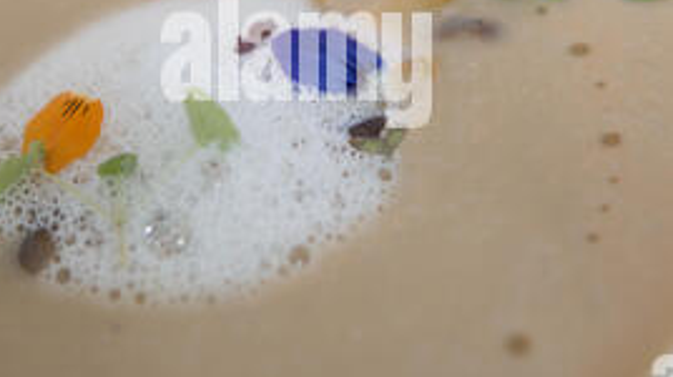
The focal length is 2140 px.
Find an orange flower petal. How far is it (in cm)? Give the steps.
Position in the image: (66, 129)
Edges: (23, 152), (99, 99)
Size in the image = sqrt((99 - 23)^2 + (152 - 99)^2) = 93 px
Real size ≈ 1.2 cm
Distance = focal length * real size / size in the image = 2140 * 1.2 / 93 = 27.6 cm
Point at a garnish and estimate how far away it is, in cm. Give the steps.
Position in the image: (325, 59)
Edges: (272, 49), (377, 69)
Size in the image = sqrt((377 - 272)^2 + (69 - 49)^2) = 107 px
Real size ≈ 1.4 cm
Distance = focal length * real size / size in the image = 2140 * 1.4 / 107 = 28.0 cm
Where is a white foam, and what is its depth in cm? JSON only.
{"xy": [174, 179], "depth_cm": 27.0}
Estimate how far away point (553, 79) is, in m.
0.280
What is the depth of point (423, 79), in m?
0.281
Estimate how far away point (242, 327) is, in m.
0.254
